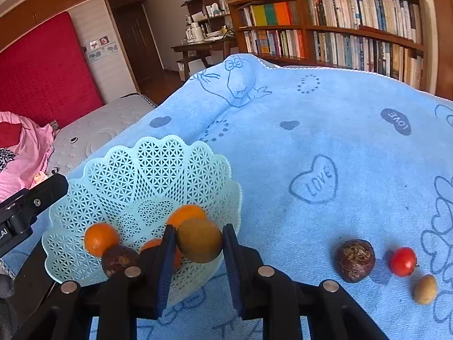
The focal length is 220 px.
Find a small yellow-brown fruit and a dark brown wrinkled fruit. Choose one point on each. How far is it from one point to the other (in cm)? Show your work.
Small yellow-brown fruit: pixel (200, 237), depth ≈ 11.3 cm
Dark brown wrinkled fruit: pixel (355, 259), depth ≈ 13.1 cm
Difference across the image ≈ 13.1 cm
Depth difference = 13.1 − 11.3 = 1.8 cm
Total distance = √(difference across the image² + depth difference²) = √(13.1² + 1.8²) = 13.2 cm
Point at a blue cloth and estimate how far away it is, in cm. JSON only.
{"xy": [334, 157], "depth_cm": 24.0}
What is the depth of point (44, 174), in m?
1.171
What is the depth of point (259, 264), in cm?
8.3
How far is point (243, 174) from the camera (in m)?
0.264
